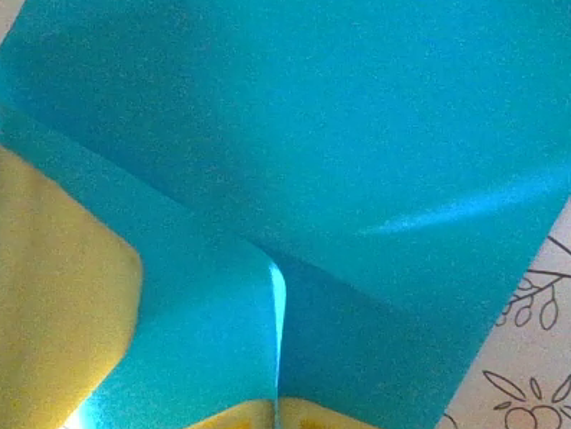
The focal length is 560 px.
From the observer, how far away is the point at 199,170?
95 mm

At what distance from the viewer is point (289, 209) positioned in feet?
0.308

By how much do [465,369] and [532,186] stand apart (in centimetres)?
3.1

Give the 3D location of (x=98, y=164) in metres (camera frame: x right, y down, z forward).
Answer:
(-0.033, -0.009, 0.097)

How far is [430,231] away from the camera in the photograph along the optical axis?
0.301 ft

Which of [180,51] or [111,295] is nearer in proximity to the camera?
[111,295]

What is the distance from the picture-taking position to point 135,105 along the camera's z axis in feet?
0.318

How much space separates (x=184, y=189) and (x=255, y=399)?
0.037m

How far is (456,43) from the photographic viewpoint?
0.299 feet

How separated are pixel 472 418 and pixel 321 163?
49 mm

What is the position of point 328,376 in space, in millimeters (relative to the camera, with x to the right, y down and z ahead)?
(7, 27, 93)

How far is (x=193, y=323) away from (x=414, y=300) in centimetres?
3.7

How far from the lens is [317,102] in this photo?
0.093m

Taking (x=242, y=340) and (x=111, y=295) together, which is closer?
(x=111, y=295)

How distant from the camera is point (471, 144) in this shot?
0.091 meters

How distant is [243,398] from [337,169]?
0.041 m

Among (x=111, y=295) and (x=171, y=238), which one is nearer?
(x=111, y=295)

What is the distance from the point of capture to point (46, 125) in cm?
9.8

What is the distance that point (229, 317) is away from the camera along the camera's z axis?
94mm

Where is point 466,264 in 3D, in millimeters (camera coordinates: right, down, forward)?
(29, 8, 92)
